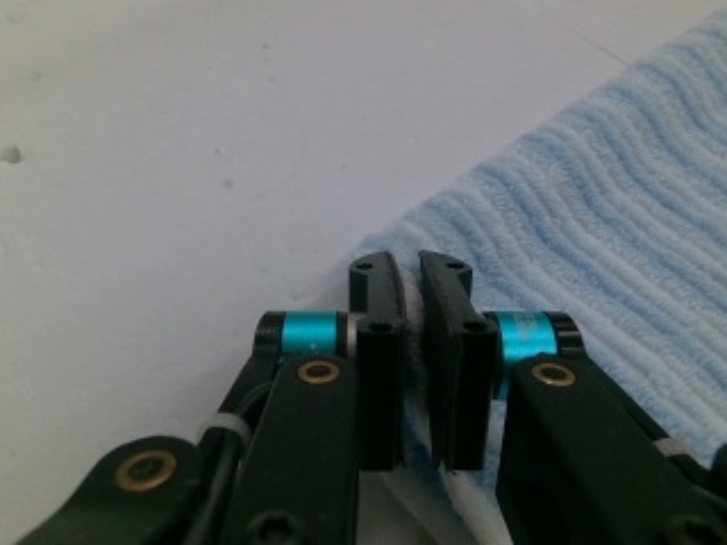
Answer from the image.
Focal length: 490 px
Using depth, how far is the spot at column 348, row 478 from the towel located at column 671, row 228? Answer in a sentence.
Measured point to point, the spot at column 348, row 478 and the towel located at column 671, row 228 are 115 mm apart.
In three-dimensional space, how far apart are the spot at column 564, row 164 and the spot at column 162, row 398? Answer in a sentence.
The actual distance between the spot at column 564, row 164 and the spot at column 162, row 398 is close to 114 mm.
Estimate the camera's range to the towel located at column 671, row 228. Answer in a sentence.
The towel located at column 671, row 228 appears at a camera distance of 127 mm.
